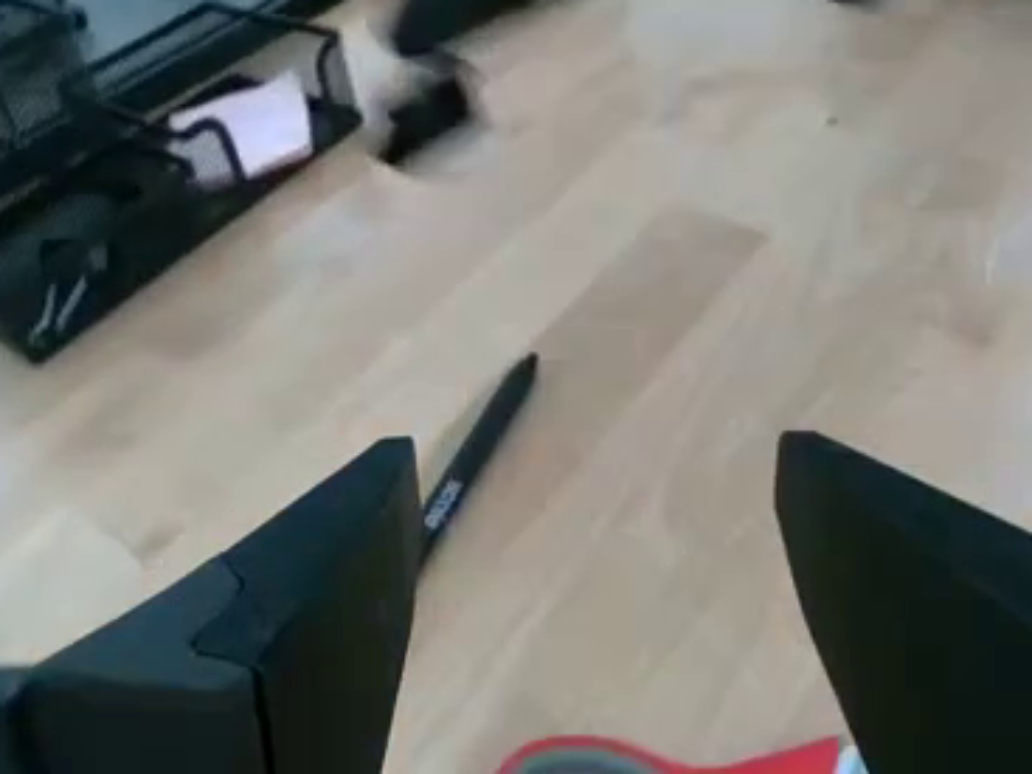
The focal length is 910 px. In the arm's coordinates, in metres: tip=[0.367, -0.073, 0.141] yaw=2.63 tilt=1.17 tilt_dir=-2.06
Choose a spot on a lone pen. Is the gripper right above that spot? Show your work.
Lone pen: pixel (479, 443)
Where the gripper would land: below the image
Error right in the image ≈ -0.028 m
Error up in the image ≈ 0.126 m
Image right, in the arm's axes = (cos(yaw), sin(yaw)) = (cos(2.63), sin(2.63)) = (-0.872, 0.490)
Image up, in the arm's axes = (-sin(yaw), cos(yaw)) = (-0.490, -0.872)
Move = error right × image right + error up × image up = -0.028 × (-0.872, 0.490) + 0.126 × (-0.490, -0.872) = (-0.037, -0.124) m
Target = tip + move = (0.367, -0.073) + (-0.037, -0.124) = (0.330, -0.197) m
Length of the move = √((-0.037)² + (-0.124)²) = 0.129 m
Lined up (within 0.02 m)? 0.129 ≥ 0.02, so no
